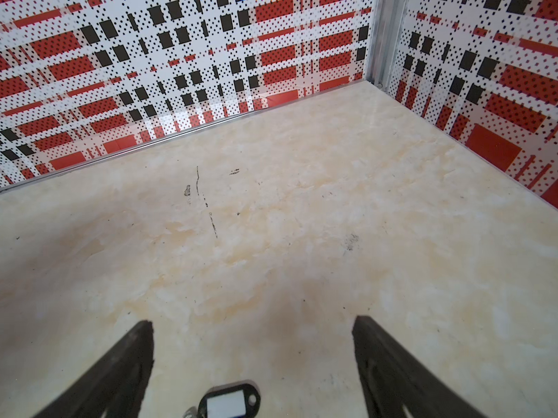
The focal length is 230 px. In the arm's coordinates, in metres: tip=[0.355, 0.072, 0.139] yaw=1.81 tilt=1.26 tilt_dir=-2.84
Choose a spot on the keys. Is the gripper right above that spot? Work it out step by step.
Keys: pixel (228, 401)
Where the gripper would land: (284, 394)
Error right in the image ≈ -0.044 m
Error up in the image ≈ -0.003 m
Image right, in the arm's axes = (cos(yaw), sin(yaw)) = (cos(1.81), sin(1.81)) = (-0.237, 0.972)
Image up, in the arm's axes = (-sin(yaw), cos(yaw)) = (-0.972, -0.237)
Move = error right · image right + error up · image up = -0.044 · (-0.237, 0.972) + (-0.003) · (-0.972, -0.237) = (0.013, -0.042) m
Goal = tip + move = (0.355, 0.072) + (0.013, -0.042) = (0.368, 0.030) m
Length of the move = √(0.013² + (-0.042)²) = 0.044 m
Lined up (within 0.02 m)? 0.044 ≥ 0.02, so no
